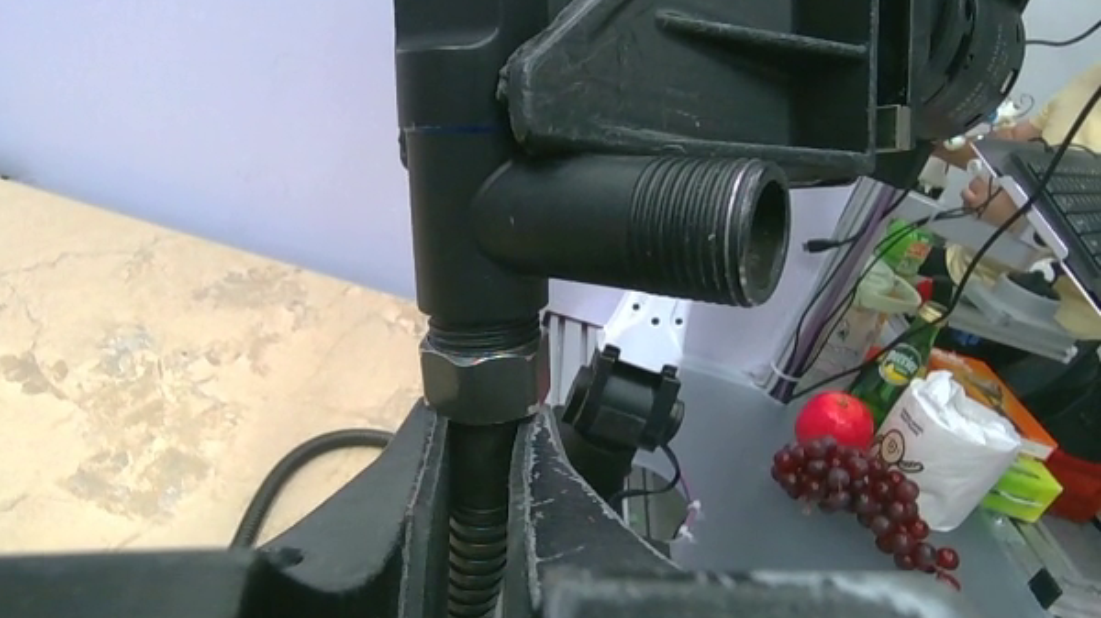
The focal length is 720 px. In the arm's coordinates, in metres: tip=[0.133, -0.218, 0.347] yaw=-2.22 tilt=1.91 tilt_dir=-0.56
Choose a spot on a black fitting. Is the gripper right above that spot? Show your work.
Black fitting: pixel (690, 228)
Where the gripper would land: (485, 415)
Gap right in the image ≈ 0.015 m
Gap up in the image ≈ -0.033 m, after correcting for the viewing angle (in raw pixels, the point is above the landing spot)
Image right, in the arm's axes = (cos(yaw), sin(yaw)) = (cos(-2.22), sin(-2.22)) = (-0.605, -0.797)
Image up, in the arm's axes = (-sin(yaw), cos(yaw)) = (0.797, -0.605)
Move = gap right × image right + gap up × image up = 0.015 × (-0.605, -0.797) + (-0.033) × (0.797, -0.605) = (-0.035, 0.008) m
Target = tip + move = (0.133, -0.218) + (-0.035, 0.008) = (0.098, -0.210) m
Distance to move = √((-0.035)² + 0.008²) = 0.036 m
Lined up (within 0.02 m)? 0.036 ≥ 0.02, so no
